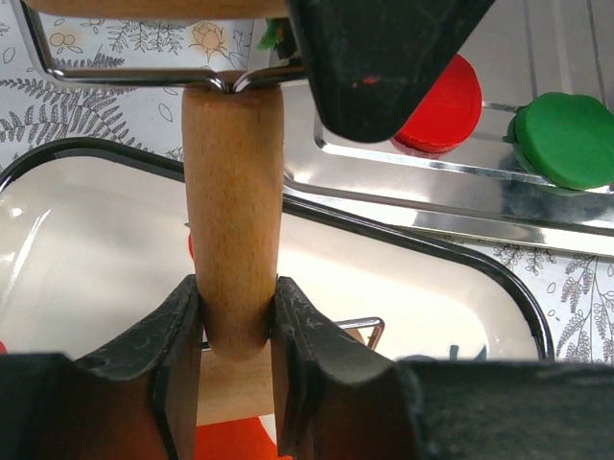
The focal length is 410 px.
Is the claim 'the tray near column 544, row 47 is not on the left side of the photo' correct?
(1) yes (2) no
1
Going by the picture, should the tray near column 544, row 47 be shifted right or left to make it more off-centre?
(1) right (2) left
1
